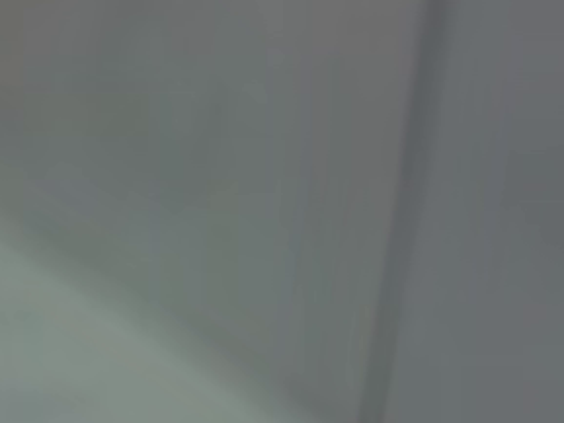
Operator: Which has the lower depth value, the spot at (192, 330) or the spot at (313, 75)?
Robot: The spot at (313, 75)
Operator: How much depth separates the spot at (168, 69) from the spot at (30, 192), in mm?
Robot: Around 116 millimetres
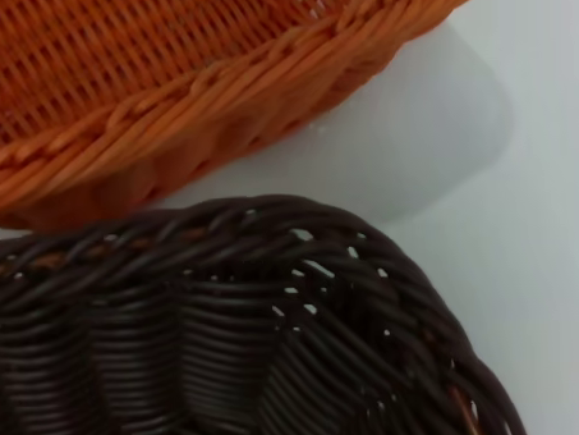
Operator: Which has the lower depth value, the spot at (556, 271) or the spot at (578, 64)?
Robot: The spot at (556, 271)
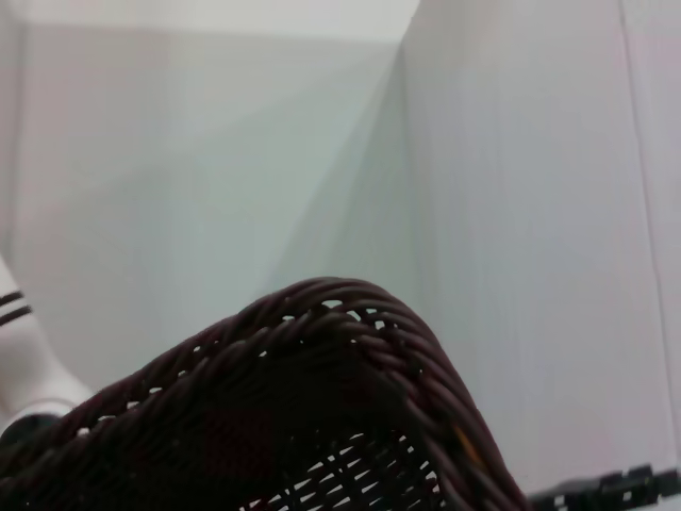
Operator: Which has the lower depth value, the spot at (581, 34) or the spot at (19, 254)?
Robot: The spot at (581, 34)
